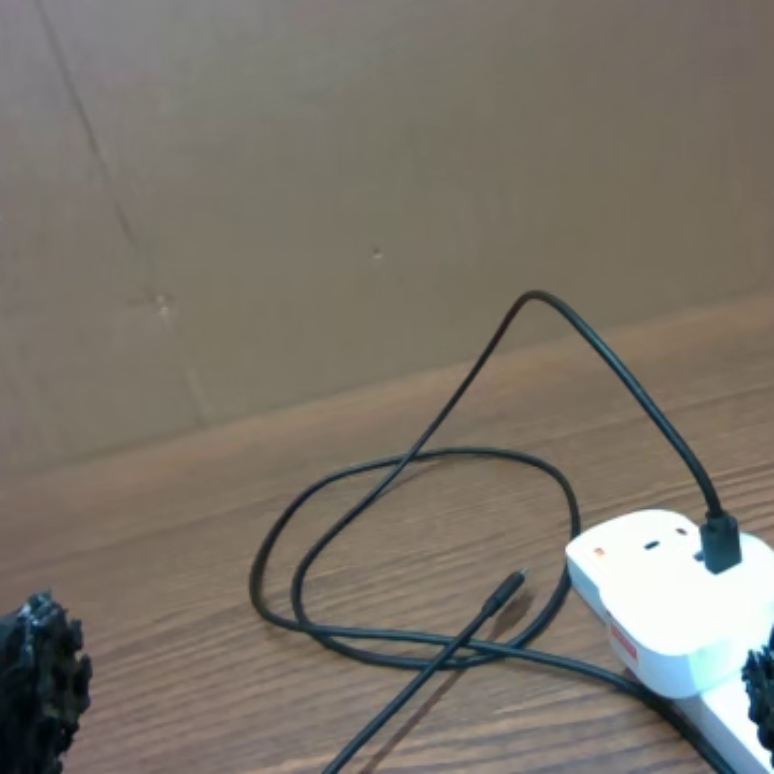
Q: Should the hand be moved left or right to match up with the power strip near x=674, y=592? Tell me briefly.
A: Should be right.
